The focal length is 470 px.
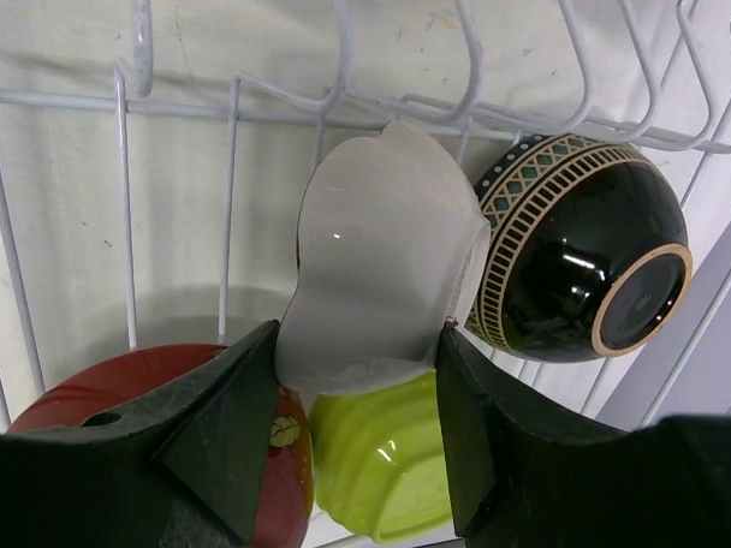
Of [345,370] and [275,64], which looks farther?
[275,64]

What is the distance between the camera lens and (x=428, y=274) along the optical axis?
0.433 feet

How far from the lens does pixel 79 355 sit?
18.4 centimetres

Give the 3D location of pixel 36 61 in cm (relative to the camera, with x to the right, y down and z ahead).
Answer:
(-9.5, -6.1, 13.7)

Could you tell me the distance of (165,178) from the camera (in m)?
0.167

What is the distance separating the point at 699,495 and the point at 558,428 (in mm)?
39

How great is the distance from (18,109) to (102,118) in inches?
0.86

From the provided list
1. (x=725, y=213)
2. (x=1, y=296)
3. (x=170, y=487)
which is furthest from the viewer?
(x=725, y=213)

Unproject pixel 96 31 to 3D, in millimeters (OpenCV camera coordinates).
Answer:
(-80, -72, 140)

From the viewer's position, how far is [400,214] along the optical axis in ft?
0.425

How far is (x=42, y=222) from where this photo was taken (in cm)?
15.8

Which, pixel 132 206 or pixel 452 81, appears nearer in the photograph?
pixel 132 206

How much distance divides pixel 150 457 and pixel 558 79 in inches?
8.93

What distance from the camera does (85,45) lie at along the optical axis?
0.140 metres

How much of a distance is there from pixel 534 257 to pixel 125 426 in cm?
14.9

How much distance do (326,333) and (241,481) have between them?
0.043 m

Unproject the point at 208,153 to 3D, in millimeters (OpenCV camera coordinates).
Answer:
(-56, -43, 169)

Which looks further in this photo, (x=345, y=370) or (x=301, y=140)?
(x=301, y=140)

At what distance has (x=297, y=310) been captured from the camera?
0.421ft

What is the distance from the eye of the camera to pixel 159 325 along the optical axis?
193 mm

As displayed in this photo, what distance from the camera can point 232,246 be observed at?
19.0 centimetres

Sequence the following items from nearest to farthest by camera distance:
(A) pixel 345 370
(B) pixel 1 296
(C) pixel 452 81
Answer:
(A) pixel 345 370
(B) pixel 1 296
(C) pixel 452 81

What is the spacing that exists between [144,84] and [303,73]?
0.053m
